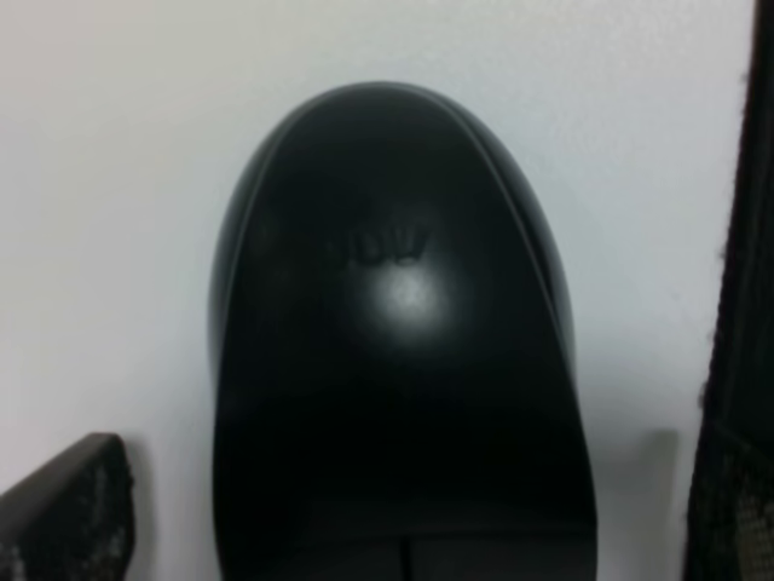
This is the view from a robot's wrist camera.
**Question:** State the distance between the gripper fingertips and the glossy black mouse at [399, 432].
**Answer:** 27 millimetres

